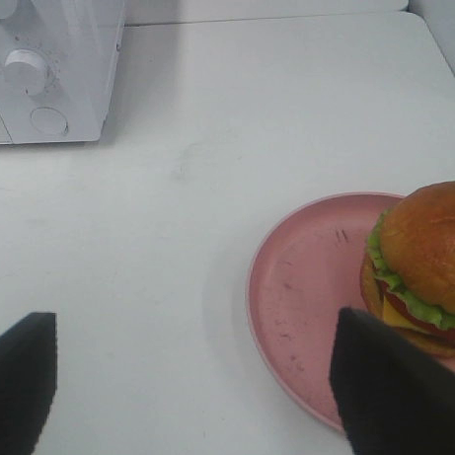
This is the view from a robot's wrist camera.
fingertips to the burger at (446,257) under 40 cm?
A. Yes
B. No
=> A.
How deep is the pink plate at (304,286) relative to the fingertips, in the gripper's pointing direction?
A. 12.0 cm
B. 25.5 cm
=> B.
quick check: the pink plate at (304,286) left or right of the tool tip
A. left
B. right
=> B.
